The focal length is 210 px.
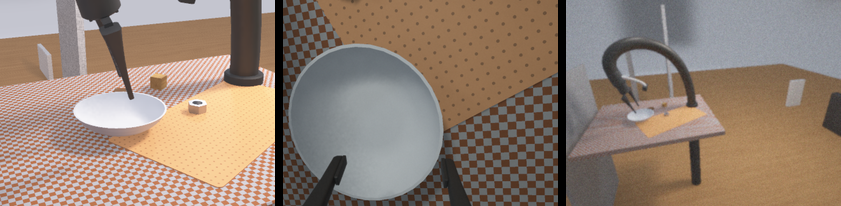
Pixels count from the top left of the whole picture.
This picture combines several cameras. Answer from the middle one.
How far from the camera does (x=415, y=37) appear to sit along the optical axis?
0.22 meters

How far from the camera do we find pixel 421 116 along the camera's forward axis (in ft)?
0.73

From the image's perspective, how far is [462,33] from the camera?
21.1cm

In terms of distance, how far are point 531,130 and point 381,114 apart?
0.520 feet

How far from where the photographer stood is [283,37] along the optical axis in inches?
9.43

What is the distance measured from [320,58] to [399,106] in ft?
0.30

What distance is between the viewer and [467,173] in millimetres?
245

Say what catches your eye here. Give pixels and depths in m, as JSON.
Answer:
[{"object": "bowl", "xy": [366, 120], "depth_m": 0.242}]

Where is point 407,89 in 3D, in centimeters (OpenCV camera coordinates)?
(-1.4, -1.4, 22.1)

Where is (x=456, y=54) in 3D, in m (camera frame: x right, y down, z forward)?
(0.036, -0.049, 0.216)

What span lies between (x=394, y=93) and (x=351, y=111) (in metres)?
0.06

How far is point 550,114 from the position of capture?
0.22 metres

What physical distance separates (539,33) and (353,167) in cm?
23.8

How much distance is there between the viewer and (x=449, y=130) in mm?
237

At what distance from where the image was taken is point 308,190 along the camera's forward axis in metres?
0.28
